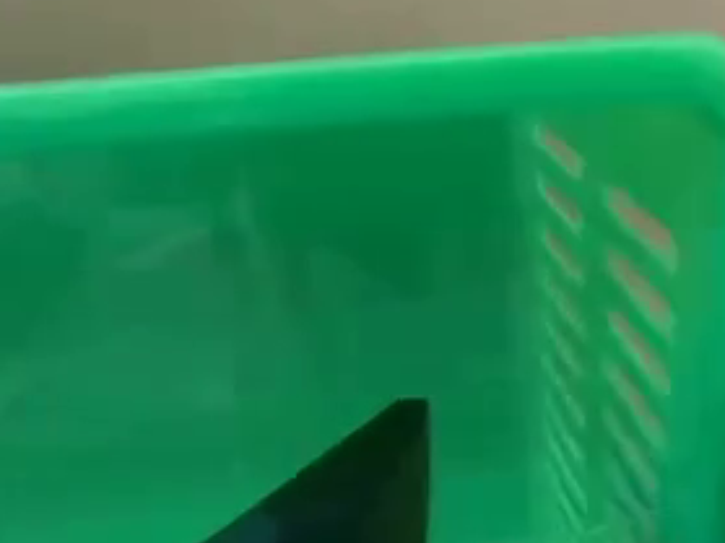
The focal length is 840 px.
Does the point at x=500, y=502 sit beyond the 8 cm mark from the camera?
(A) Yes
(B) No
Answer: (A)
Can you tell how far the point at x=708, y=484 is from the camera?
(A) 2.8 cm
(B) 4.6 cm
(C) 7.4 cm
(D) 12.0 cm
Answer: (C)
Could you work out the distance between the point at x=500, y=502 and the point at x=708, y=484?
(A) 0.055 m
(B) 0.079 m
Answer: (B)
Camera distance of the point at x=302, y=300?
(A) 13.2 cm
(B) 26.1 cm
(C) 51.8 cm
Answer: (A)
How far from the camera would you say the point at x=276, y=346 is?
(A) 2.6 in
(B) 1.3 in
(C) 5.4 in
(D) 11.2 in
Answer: (C)
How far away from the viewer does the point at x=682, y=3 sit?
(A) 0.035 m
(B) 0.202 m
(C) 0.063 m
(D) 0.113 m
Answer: (D)
